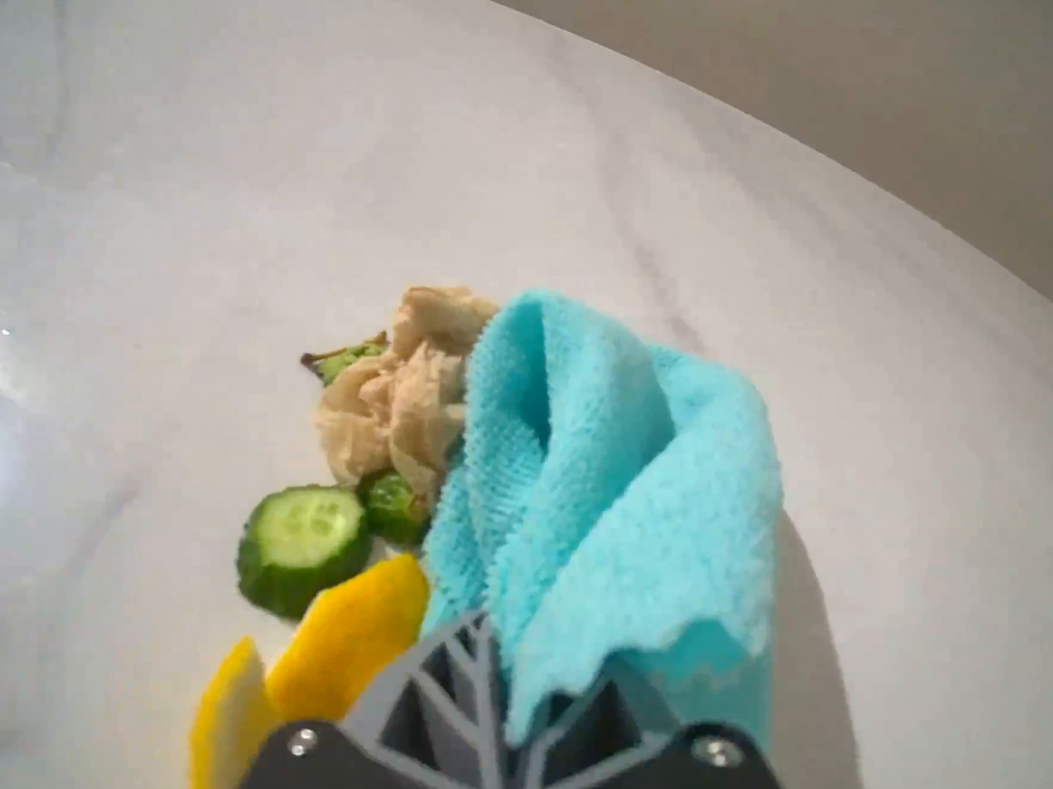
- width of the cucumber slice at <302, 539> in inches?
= 1.2
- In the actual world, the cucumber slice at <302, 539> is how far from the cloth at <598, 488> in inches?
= 2.3
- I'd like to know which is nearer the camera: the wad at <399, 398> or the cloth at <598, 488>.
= cloth
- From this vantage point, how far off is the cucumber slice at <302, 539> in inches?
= 4.5
